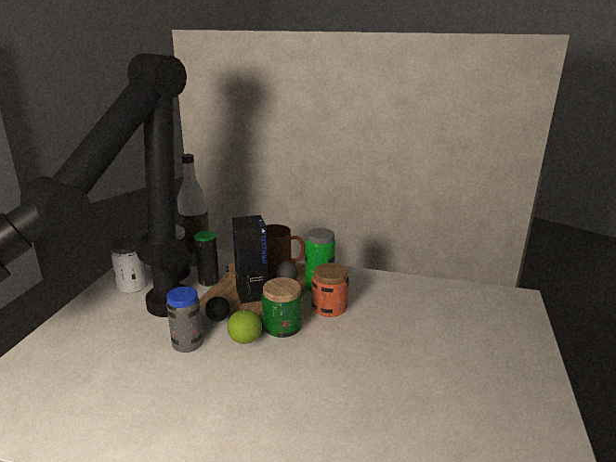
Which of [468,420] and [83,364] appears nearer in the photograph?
[468,420]

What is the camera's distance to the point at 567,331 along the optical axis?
2245 mm

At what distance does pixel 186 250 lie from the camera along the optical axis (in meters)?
1.102

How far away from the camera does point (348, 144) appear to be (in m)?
1.531

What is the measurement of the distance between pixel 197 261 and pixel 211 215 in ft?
1.836

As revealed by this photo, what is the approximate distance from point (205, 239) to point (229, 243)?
23.80 inches

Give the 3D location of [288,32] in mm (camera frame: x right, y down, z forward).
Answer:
(-58, -577, 1437)

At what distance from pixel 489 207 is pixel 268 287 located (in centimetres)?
80.4

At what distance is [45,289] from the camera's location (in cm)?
251.3

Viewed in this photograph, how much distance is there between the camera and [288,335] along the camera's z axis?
1.050 m

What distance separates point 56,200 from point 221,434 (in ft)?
1.534

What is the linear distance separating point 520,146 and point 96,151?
3.696ft

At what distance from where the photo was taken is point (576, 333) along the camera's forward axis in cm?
223.3

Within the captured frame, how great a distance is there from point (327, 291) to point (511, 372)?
1.308 feet

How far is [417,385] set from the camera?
932mm

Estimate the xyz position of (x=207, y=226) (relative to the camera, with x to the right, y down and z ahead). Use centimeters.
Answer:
(-27.0, -1.1, 132.0)

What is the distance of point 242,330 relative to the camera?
1000 mm

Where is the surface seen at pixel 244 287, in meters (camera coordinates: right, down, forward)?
(-0.149, 0.132, 1.156)

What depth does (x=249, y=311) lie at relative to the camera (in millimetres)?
1032
